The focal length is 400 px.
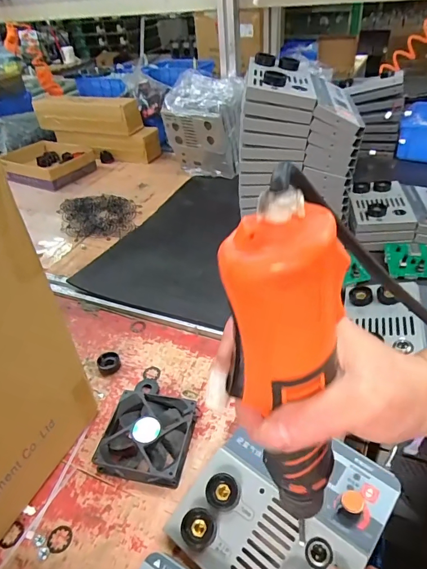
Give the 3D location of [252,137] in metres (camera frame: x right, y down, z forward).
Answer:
(0.054, -0.205, 0.555)

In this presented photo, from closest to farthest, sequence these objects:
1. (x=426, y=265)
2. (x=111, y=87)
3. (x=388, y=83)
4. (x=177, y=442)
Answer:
(x=177, y=442) → (x=426, y=265) → (x=388, y=83) → (x=111, y=87)

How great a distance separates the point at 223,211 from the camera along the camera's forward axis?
88.2 centimetres

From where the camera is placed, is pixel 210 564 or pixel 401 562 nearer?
pixel 210 564

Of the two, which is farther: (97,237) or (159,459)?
(97,237)

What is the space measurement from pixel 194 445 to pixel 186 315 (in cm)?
20.5

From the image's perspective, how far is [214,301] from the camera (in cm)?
62.3

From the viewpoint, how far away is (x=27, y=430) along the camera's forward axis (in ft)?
1.283

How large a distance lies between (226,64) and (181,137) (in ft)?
0.762

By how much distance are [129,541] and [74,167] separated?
0.986m

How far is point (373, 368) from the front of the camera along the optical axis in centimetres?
19.3

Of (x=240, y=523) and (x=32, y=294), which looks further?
(x=32, y=294)

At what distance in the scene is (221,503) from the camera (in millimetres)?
361

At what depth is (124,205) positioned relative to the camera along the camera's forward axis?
948mm

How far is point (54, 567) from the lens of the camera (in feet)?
1.193

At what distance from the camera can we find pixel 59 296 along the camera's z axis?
2.255ft

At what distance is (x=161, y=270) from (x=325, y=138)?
343mm

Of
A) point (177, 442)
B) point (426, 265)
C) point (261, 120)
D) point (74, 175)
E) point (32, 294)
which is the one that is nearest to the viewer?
point (32, 294)

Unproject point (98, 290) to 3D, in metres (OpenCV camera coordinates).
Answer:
(-0.191, 0.010, 0.661)

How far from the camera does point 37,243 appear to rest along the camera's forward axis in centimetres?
83.7

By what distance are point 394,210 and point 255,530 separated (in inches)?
21.17

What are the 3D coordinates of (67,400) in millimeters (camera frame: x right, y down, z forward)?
(-157, 125, 428)

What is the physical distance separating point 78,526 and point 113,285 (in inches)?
14.27
